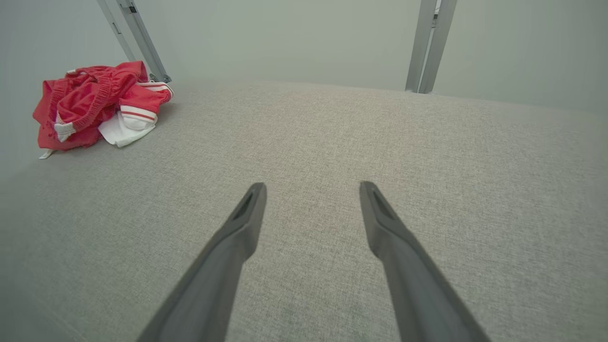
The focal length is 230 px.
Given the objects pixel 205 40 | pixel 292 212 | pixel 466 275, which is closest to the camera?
pixel 466 275

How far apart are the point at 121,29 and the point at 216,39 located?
1.114 feet

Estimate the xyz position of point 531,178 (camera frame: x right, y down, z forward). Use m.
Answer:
(0.234, 0.009, 0.231)

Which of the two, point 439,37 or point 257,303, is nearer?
point 257,303

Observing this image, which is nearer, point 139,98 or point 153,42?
point 139,98

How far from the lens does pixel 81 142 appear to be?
0.355 m

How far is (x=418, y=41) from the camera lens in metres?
0.595

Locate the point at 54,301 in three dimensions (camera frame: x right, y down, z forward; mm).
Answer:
(-246, 130, 214)

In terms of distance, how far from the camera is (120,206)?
268 millimetres

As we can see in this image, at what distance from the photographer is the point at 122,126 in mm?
367

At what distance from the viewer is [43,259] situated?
242 mm

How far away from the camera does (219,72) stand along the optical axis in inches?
35.00

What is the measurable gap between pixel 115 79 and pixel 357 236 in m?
0.428

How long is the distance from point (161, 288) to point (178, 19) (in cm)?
93.3

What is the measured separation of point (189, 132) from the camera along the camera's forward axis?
35.7 centimetres

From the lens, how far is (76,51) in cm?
66.9

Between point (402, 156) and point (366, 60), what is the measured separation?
1.664ft

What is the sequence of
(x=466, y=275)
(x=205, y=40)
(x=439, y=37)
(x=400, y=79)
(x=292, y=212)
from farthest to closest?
(x=205, y=40), (x=400, y=79), (x=439, y=37), (x=292, y=212), (x=466, y=275)

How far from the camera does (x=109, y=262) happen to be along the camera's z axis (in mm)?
226

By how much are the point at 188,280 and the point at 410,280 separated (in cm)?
6.1

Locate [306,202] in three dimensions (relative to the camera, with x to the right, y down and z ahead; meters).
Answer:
(0.003, 0.033, 0.237)

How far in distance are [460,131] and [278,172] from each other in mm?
238

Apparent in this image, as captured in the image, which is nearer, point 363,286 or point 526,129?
point 363,286
